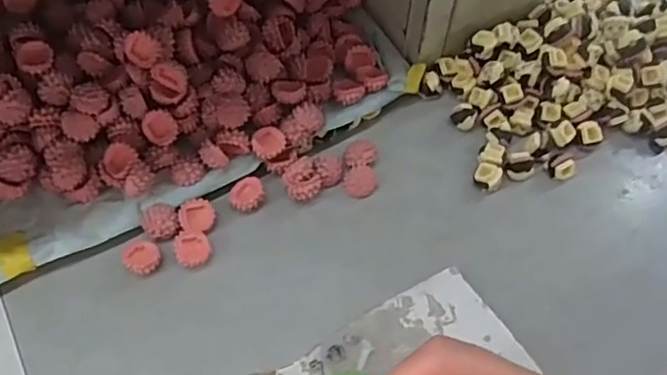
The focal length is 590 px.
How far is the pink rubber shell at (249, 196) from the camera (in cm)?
34.3
